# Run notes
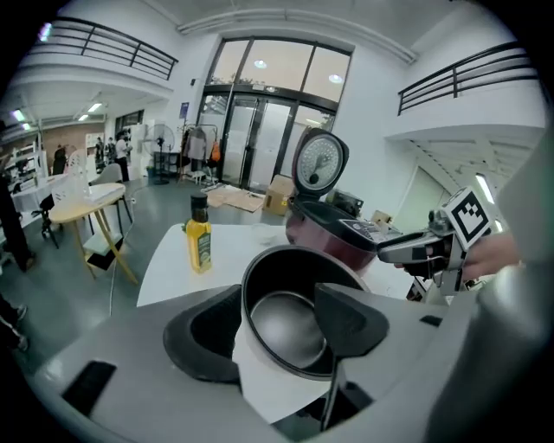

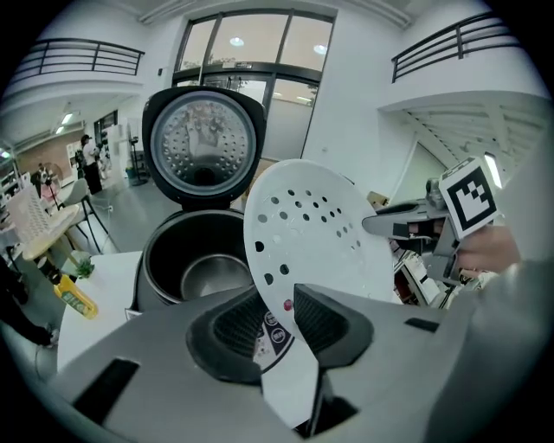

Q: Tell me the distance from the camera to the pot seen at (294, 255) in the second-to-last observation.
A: Somewhere near 0.9 ft.
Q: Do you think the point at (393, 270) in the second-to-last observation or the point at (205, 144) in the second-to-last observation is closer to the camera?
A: The point at (393, 270) in the second-to-last observation is nearer the lens.
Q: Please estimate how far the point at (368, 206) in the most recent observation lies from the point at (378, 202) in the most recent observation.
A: Somewhere around 11.1 ft.
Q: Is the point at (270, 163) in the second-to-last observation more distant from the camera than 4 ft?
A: yes
